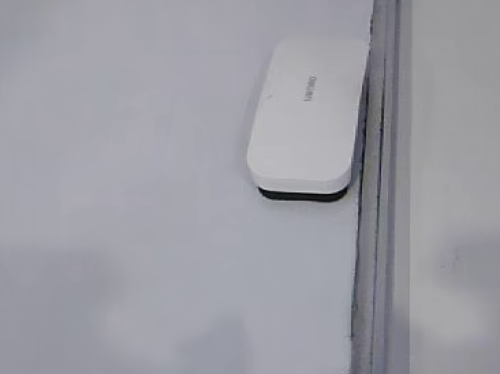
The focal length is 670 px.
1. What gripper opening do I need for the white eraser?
~2.4 in
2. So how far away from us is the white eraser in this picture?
~15.5 in
